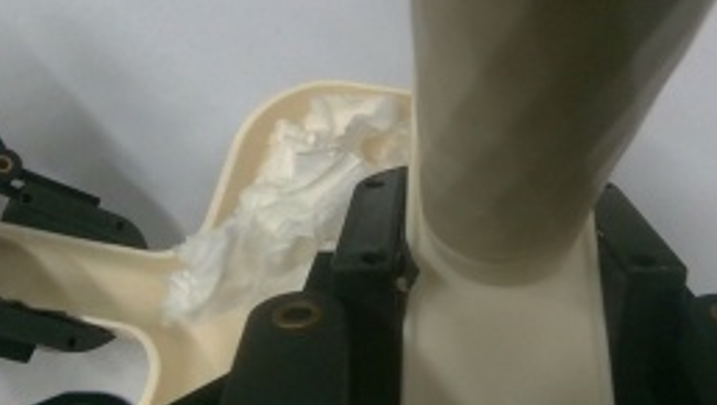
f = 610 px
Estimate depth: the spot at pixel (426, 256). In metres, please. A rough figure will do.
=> 0.08 metres
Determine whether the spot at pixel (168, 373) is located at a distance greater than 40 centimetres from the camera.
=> no
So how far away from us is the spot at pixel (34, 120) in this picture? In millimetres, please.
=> 256 millimetres
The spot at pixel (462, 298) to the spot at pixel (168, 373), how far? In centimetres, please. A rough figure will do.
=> 13 centimetres
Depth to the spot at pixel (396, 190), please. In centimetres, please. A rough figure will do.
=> 10 centimetres
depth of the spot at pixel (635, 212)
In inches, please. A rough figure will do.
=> 4 inches
